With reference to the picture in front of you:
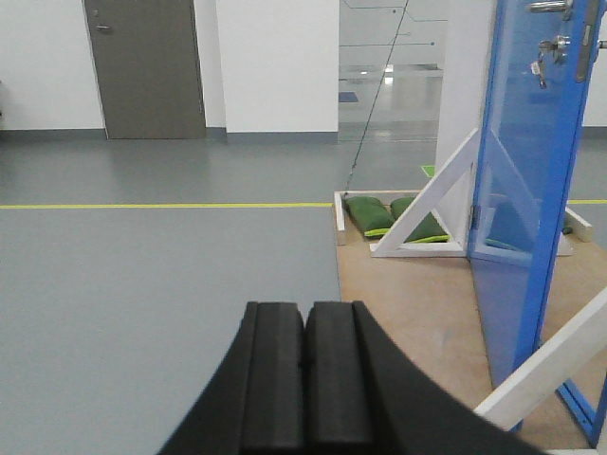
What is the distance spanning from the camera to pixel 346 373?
9.4cm

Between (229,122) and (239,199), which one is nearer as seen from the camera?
(239,199)

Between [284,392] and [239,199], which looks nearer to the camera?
[284,392]

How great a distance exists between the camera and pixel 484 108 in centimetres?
180.2

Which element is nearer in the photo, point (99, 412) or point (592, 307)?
point (592, 307)

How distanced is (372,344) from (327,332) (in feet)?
0.035

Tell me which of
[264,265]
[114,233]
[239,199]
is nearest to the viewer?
[264,265]

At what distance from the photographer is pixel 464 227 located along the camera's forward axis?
2024 mm

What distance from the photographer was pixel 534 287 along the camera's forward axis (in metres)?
1.013

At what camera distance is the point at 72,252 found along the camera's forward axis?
2.210m

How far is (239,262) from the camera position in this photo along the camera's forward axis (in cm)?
208.2

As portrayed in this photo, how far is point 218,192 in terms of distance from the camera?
115.68 inches

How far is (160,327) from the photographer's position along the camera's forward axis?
5.405ft

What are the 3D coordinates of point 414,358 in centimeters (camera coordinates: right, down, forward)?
(34.5, 45.6, 144.5)

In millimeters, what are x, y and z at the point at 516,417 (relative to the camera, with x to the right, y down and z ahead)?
(461, 447, 1017)

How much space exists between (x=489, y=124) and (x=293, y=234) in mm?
1054

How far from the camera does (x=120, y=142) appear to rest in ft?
13.827

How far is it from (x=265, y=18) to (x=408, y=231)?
7.971 feet

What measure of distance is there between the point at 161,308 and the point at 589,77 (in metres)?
1.514

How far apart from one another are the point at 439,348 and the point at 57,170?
10.146 ft

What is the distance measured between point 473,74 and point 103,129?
11.428 ft

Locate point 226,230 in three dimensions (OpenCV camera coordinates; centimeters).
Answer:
(-39.2, 10.1, 239.4)

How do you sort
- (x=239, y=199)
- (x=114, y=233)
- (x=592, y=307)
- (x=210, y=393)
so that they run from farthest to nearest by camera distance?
(x=239, y=199) → (x=114, y=233) → (x=592, y=307) → (x=210, y=393)
